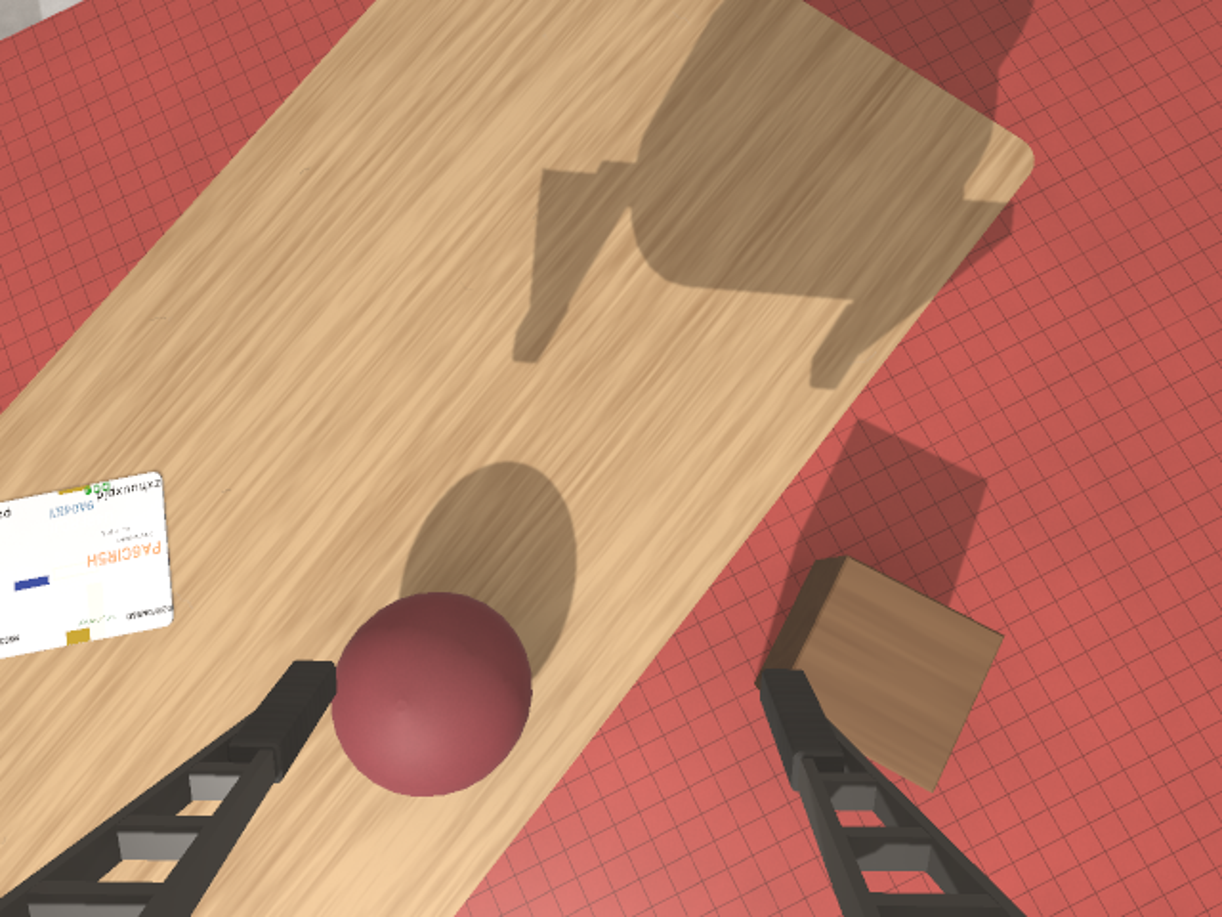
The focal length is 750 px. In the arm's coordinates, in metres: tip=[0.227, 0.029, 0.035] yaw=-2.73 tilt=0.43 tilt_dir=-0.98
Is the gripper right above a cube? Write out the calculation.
Cube: pixel (886, 663)
Going straight down, the gripper lands at: (588, 646)
Error right in the picture ≈ 0.084 m
Error up in the picture ≈ 0.002 m
Picture right, in the arm's axes = (cos(yaw), sin(yaw)) = (cos(-2.73), sin(-2.73)) = (-0.916, -0.400)
Picture up, in the arm's axes = (-sin(yaw), cos(yaw)) = (0.400, -0.916)
Move = error right × picture right + error up × picture up = 0.084 × (-0.916, -0.400) + 0.002 × (0.400, -0.916) = (-0.076, -0.035) m
Goal = tip + move = (0.227, 0.029) + (-0.076, -0.035) = (0.151, -0.006) m
Length of the move = √((-0.076)² + (-0.035)²) = 0.084 m
Lined up (within 0.02 m)? 0.084 ≥ 0.02, so no
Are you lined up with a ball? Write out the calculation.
Ball: pixel (432, 694)
Going straight down, the gripper lands at: (588, 646)
Error right in the picture ≈ -0.034 m
Error up in the picture ≈ -0.008 m
Picture right, in the arm's axes = (cos(yaw), sin(yaw)) = (cos(-2.73), sin(-2.73)) = (-0.916, -0.400)
Picture up, in the arm's axes = (-sin(yaw), cos(yaw)) = (0.400, -0.916)
Move = error right × picture right + error up × picture up = -0.034 × (-0.916, -0.400) + (-0.008) × (0.400, -0.916) = (0.028, 0.021) m
Goal = tip + move = (0.227, 0.029) + (0.028, 0.021) = (0.255, 0.050) m
Length of the move = √(0.028² + 0.021²) = 0.035 m
Lined up (within 0.02 m)? 0.035 ≥ 0.02, so no
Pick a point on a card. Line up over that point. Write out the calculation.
Card: pixel (84, 564)
Going straight down, the gripper lands at: (588, 646)
Error right in the picture ≈ -0.176 m
Error up in the picture ≈ 0.024 m
Picture right, in the arm's axes = (cos(yaw), sin(yaw)) = (cos(-2.73), sin(-2.73)) = (-0.916, -0.400)
Picture up, in the arm's axes = (-sin(yaw), cos(yaw)) = (0.400, -0.916)
Move = error right × picture right + error up × picture up = -0.176 × (-0.916, -0.400) + 0.024 × (0.400, -0.916) = (0.171, 0.048) m
Goal = tip + move = (0.227, 0.029) + (0.171, 0.048) = (0.398, 0.077) m
Length of the move = √(0.171² + 0.048²) = 0.178 m
Lined up before the move (within 0.02 m)? 0.178 ≥ 0.02, so no
